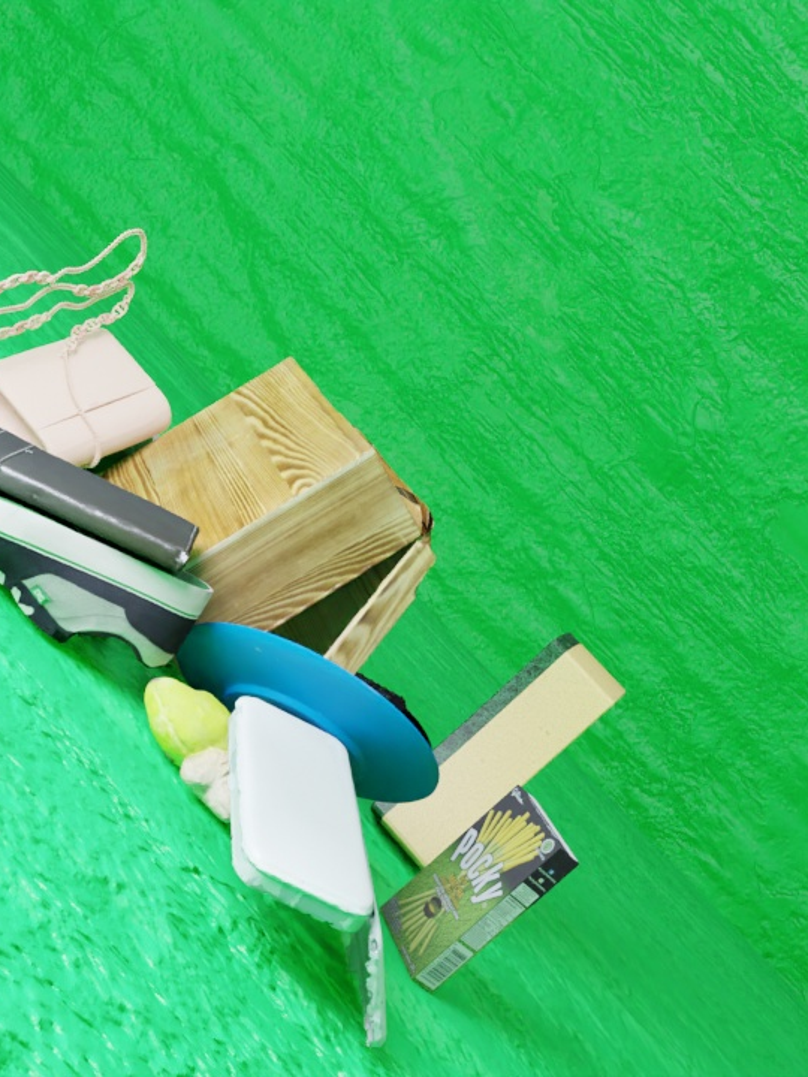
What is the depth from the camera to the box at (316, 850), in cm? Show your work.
Edge pixels: (309, 723), (368, 1046)
Actual size parallel to the image plane ≈ 21.4 cm
Size in pixels = sqrt((368 - 309)^2 + (1046 - 723)^2) = 328 px
Focal length ≈ 1370 px
Depth = focal length * actual size / size in pixels = 1370 * 21.4 / 328 = 89.4 cm
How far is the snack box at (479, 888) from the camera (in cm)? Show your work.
Edge pixels: (402, 954), (552, 823)
Actual size parallel to the image plane ≈ 15.1 cm
Size in pixels = sqrt((552 - 402)^2 + (954 - 823)^2) = 199 px
Depth = focal length * actual size / size in pixels = 1370 * 15.1 / 199 = 104.0 cm
